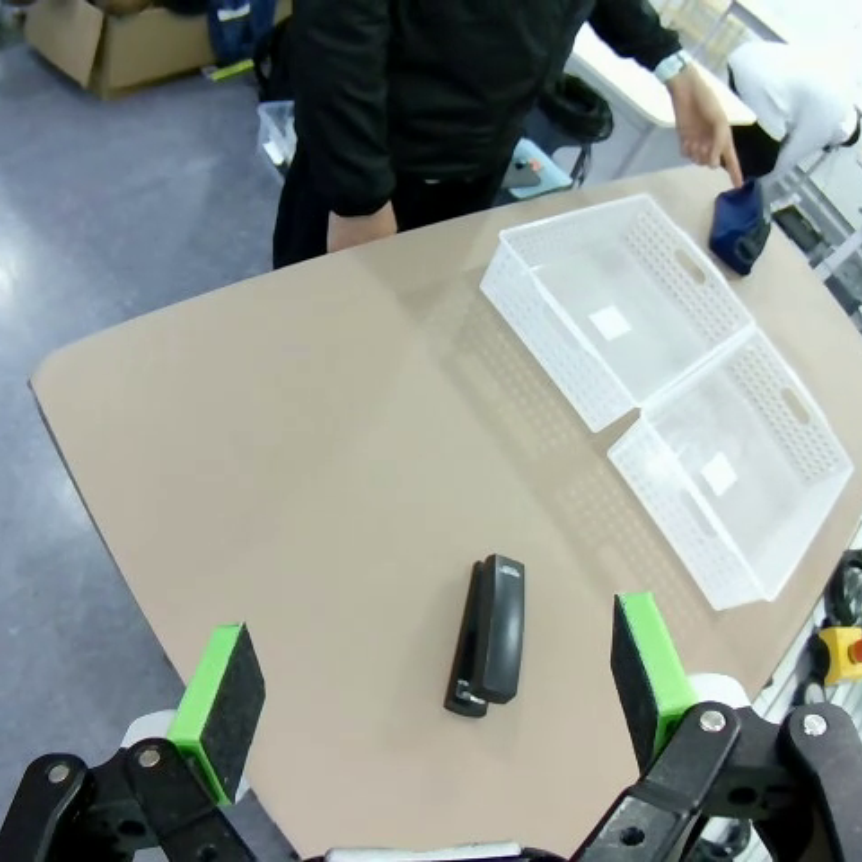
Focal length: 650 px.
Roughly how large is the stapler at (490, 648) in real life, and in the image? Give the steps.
Physical span ≈ 12.1 cm
Edge pixels: (476, 717), (509, 558)
Apparent span = √((509 - 476)² + (717 - 558)²) = 162 px
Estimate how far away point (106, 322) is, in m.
1.52
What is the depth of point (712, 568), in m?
0.54
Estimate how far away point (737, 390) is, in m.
0.72
